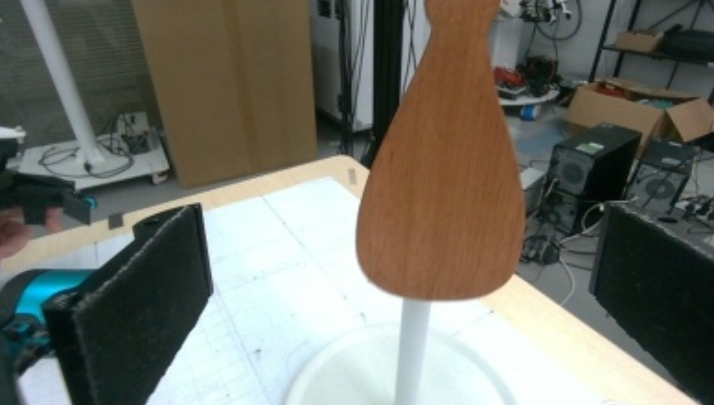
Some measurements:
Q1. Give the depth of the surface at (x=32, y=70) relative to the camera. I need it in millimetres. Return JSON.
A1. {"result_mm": 2060}

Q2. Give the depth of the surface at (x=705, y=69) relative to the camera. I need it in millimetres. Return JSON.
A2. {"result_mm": 2376}

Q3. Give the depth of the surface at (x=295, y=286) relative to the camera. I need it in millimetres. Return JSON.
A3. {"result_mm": 493}

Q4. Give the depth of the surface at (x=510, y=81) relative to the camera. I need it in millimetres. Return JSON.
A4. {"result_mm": 2710}

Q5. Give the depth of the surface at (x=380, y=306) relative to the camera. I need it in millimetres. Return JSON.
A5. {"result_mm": 463}

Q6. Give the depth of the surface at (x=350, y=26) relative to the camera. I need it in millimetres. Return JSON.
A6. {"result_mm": 1591}

